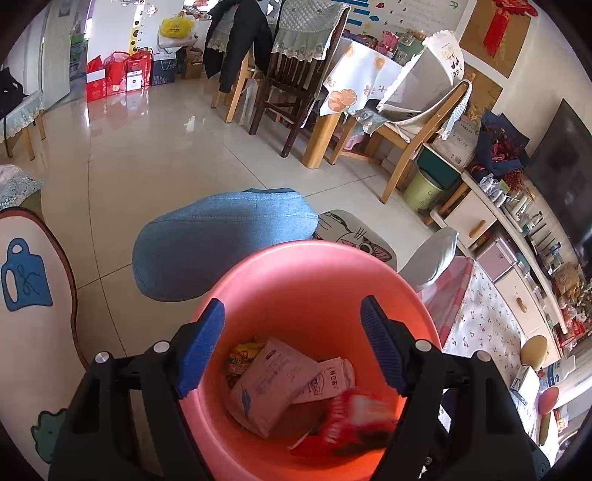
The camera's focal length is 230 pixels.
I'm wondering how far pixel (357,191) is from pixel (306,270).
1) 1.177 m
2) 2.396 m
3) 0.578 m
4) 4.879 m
1

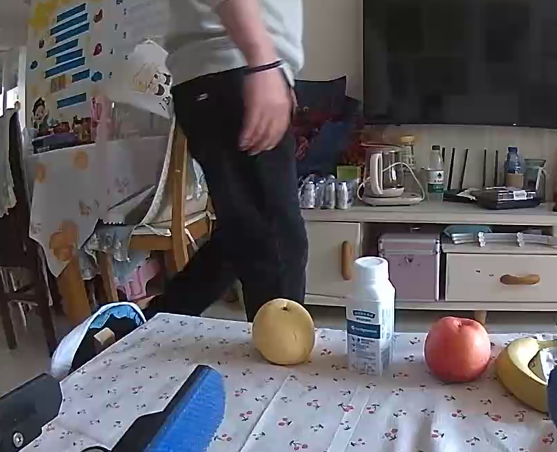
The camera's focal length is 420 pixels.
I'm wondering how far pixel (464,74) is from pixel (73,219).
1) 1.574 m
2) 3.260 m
1

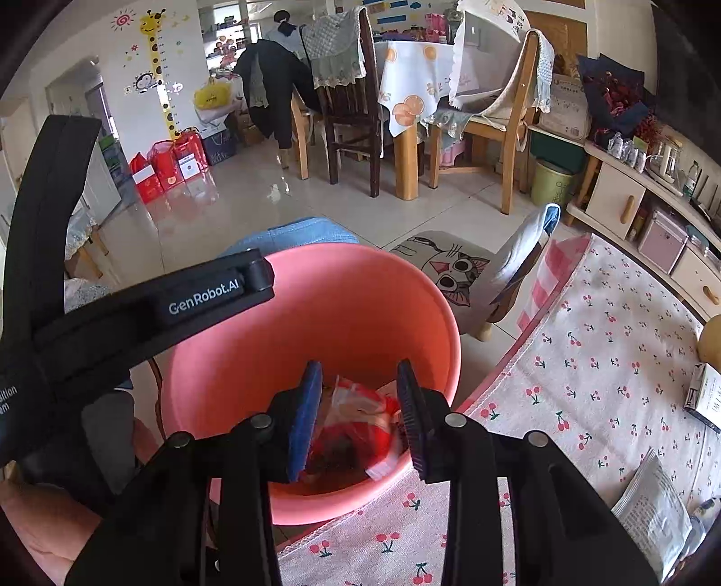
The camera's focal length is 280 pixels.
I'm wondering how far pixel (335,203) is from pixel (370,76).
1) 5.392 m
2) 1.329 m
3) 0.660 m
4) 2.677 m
3

